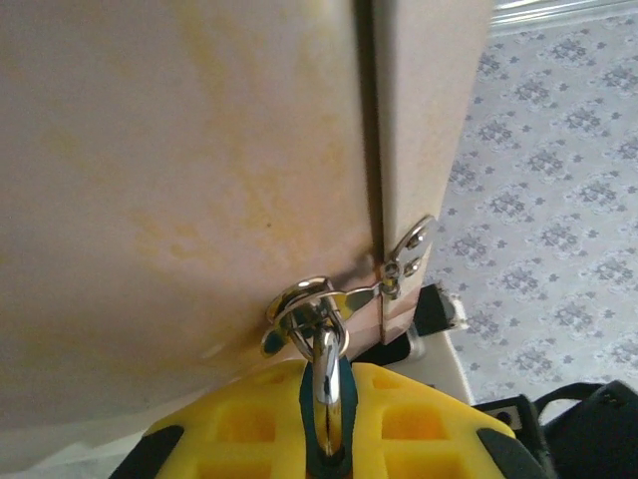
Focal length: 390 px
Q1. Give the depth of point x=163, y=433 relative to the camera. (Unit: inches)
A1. About 2.4 inches

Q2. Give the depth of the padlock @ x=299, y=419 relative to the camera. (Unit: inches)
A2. About 2.7 inches

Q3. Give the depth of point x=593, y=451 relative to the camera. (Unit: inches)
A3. About 6.9 inches

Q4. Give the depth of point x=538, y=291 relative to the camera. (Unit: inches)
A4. About 22.4 inches

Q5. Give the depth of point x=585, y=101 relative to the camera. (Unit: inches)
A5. About 23.6 inches

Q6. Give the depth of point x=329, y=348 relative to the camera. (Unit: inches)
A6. About 2.9 inches

